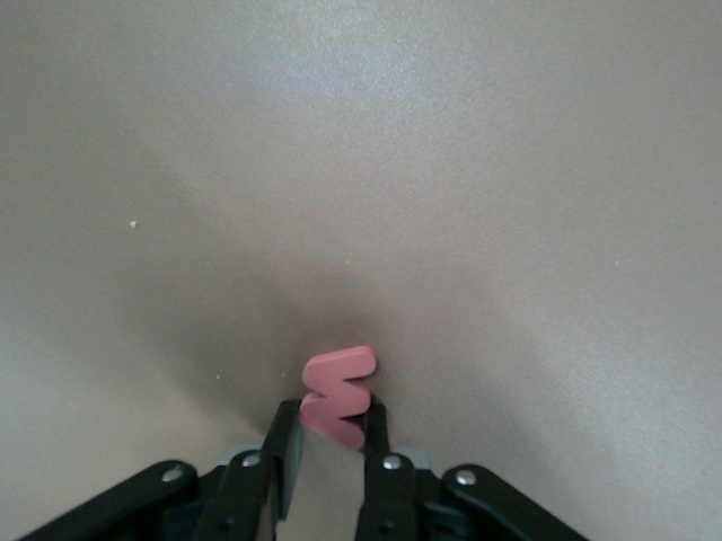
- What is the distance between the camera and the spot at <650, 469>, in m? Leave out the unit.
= 0.157
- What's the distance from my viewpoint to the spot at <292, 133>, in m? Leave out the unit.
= 0.147
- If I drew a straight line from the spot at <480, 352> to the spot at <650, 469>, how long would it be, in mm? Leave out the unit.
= 77
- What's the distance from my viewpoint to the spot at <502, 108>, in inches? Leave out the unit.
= 5.6
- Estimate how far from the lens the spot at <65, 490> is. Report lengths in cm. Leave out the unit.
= 16.7
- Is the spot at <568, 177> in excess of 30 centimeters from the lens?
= Nope.
